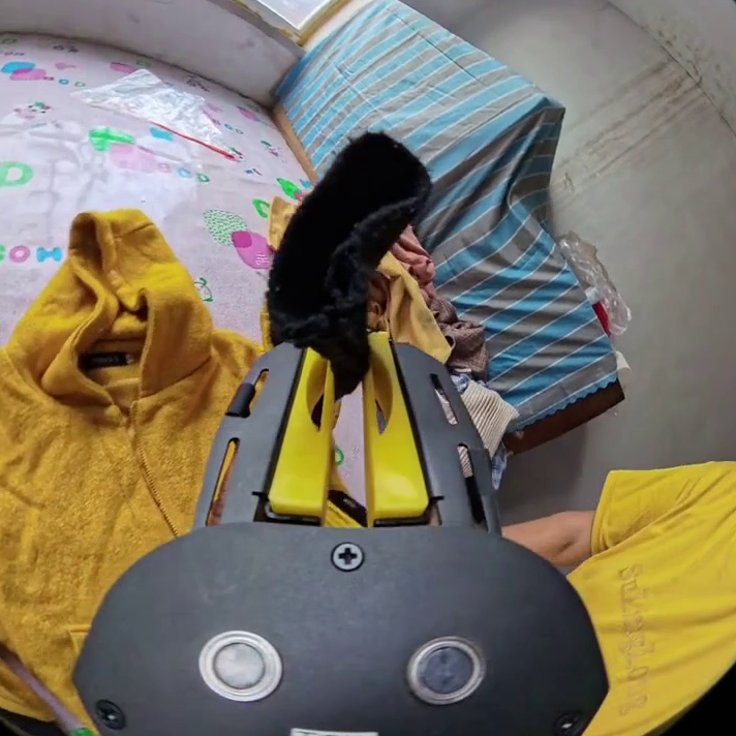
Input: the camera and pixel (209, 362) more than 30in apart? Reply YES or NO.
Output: NO
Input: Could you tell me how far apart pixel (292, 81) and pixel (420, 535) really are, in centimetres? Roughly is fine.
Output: Approx. 210cm
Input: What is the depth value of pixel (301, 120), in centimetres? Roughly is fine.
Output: Approx. 118cm
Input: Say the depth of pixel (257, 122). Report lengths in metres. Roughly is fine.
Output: Approx. 1.13m
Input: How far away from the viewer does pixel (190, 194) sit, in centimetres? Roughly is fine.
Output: Approx. 60cm
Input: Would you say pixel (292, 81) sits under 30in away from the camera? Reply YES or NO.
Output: NO
